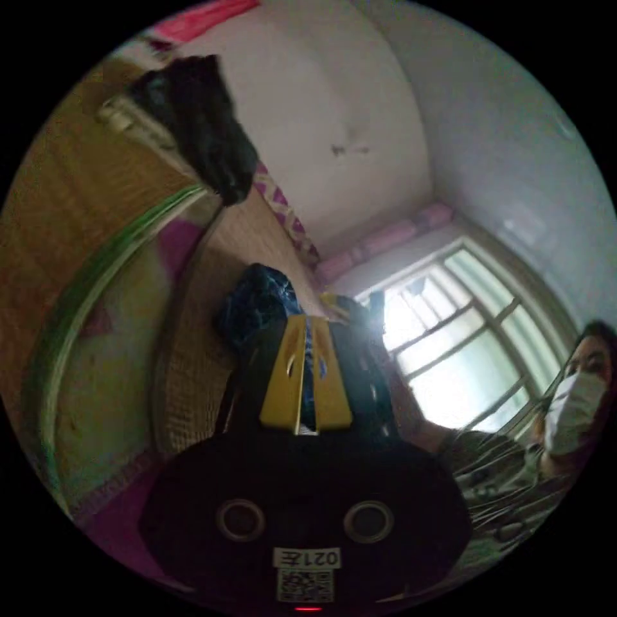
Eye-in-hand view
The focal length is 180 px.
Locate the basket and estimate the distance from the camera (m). Basket not found.
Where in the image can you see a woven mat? (193, 360)
